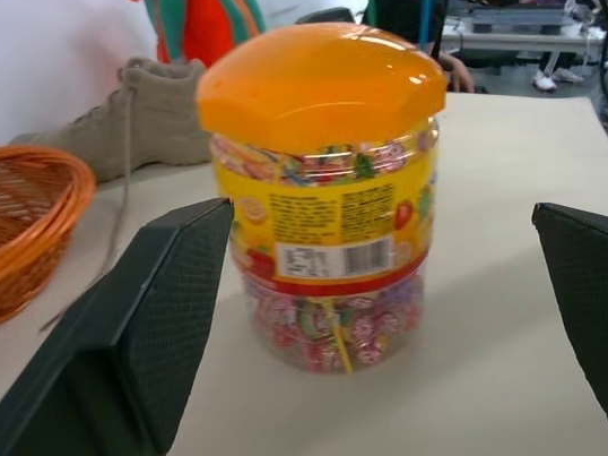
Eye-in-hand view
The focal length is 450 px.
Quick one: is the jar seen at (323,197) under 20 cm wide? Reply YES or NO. YES.
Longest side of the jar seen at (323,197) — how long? About 21.4 cm.
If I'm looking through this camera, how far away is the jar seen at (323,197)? About 22.3 cm.
